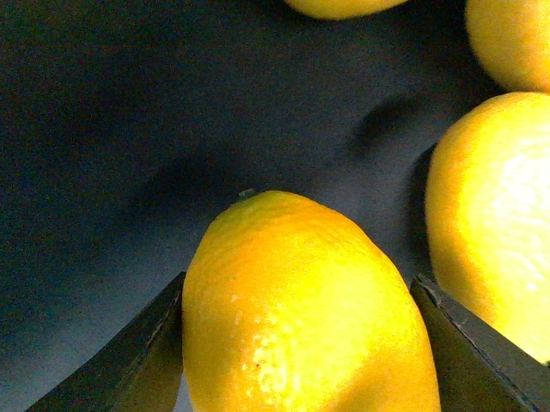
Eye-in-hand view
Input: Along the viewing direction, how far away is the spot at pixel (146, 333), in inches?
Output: About 3 in.
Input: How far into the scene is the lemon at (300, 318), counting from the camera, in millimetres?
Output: About 66 mm.
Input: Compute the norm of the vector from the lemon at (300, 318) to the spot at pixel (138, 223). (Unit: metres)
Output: About 0.09 m.
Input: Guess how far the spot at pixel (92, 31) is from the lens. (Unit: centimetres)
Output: About 14 cm.
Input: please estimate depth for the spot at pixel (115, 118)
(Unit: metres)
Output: About 0.14 m.
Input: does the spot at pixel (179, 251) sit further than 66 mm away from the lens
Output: Yes.
